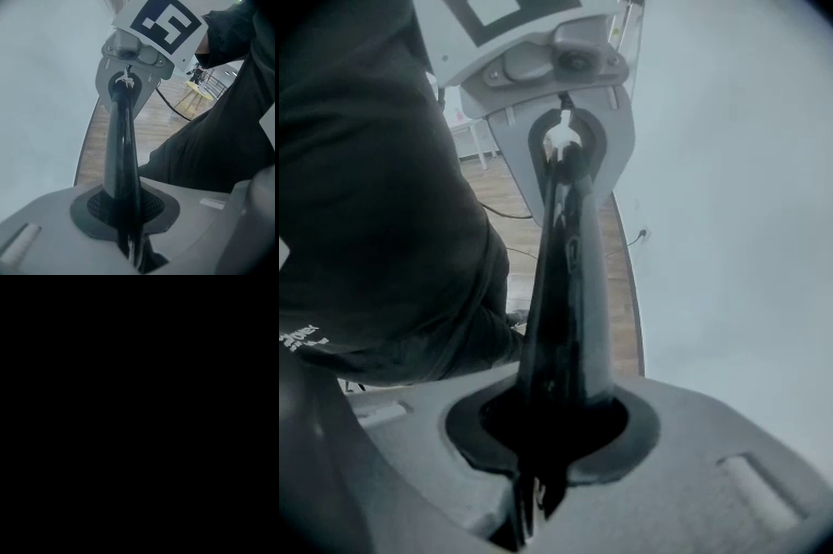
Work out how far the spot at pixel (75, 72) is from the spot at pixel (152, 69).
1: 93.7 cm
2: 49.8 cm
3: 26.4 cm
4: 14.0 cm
1
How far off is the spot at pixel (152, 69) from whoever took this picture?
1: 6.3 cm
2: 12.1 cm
2
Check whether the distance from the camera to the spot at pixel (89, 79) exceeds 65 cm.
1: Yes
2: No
1
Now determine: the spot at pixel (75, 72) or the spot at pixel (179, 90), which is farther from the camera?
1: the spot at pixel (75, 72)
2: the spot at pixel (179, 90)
2
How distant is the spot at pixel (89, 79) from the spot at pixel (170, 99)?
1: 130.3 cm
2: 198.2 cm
2
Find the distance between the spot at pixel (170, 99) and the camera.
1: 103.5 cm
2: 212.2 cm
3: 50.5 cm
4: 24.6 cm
2
